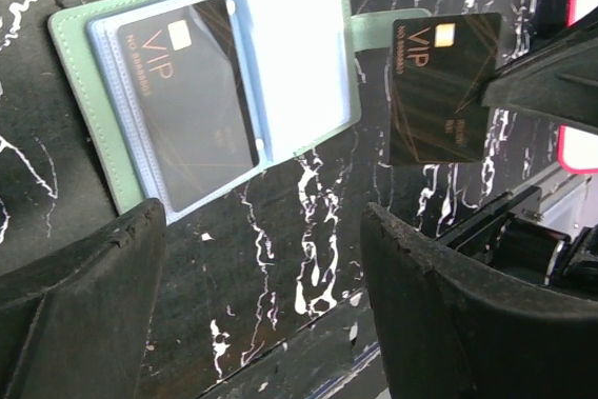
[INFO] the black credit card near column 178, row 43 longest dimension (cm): 8
